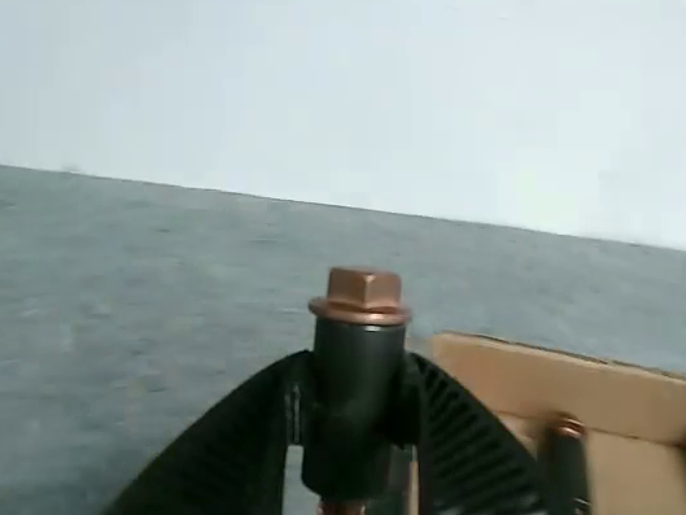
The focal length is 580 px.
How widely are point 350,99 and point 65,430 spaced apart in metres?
0.276

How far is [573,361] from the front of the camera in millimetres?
263

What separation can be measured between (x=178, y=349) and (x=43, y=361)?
2.34 inches

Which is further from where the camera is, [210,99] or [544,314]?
[210,99]

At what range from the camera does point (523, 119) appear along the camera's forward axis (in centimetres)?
42.3

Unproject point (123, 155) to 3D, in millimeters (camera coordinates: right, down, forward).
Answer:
(-161, -75, 445)

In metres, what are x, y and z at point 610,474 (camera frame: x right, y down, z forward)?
(0.119, 0.097, 0.254)

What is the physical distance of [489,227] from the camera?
0.450m

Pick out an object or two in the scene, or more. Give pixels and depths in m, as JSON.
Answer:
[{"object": "sleeved bolt", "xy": [361, 300], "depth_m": 0.112}]

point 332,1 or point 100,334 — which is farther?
point 332,1

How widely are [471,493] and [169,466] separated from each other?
4.4 centimetres

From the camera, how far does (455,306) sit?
0.356 m

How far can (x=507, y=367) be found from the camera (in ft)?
0.886

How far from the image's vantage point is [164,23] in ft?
1.310

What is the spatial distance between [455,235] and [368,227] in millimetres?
66

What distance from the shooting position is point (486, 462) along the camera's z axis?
0.296ft

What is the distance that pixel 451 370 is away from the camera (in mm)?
276

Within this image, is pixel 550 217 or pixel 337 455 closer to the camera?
pixel 337 455
